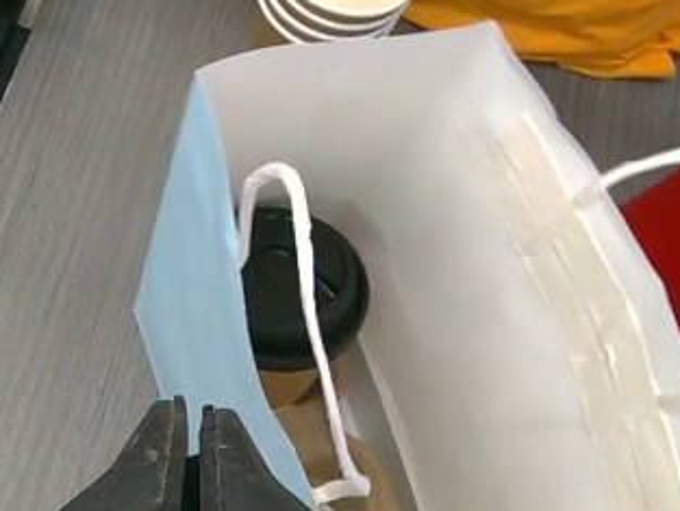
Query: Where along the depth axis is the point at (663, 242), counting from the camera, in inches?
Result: I'd say 21.9 inches.
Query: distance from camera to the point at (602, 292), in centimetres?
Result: It's 30.7 centimetres away.
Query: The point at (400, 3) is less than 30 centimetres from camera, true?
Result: no
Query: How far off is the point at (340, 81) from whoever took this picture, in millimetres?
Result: Approximately 313 millimetres.
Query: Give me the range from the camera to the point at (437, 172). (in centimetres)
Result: 34.0 centimetres from the camera.
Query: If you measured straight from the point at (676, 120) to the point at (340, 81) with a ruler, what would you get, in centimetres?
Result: Close to 44.6 centimetres.
